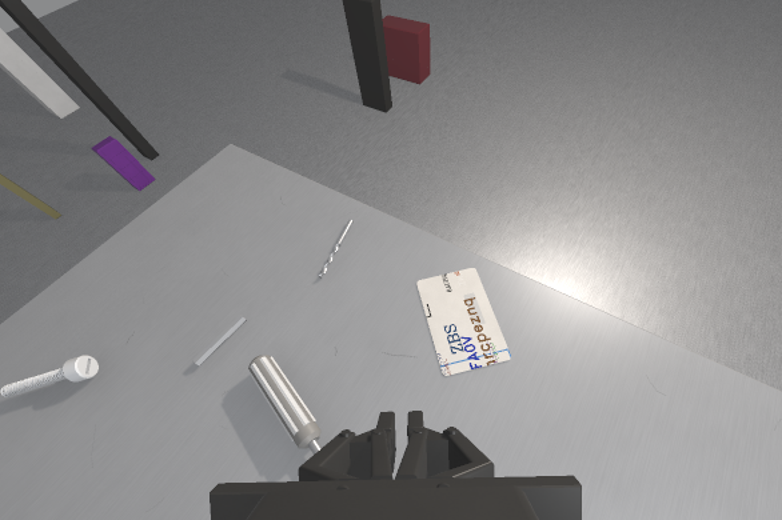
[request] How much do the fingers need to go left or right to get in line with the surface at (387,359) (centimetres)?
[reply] 1.4 cm to the left
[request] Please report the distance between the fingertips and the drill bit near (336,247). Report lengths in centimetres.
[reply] 18.4 cm
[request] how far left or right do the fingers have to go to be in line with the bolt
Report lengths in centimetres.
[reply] 25.7 cm to the left
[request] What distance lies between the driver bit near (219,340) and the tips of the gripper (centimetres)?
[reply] 17.7 cm
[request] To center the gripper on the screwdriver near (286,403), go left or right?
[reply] Left
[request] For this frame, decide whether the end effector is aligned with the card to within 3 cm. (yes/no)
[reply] No
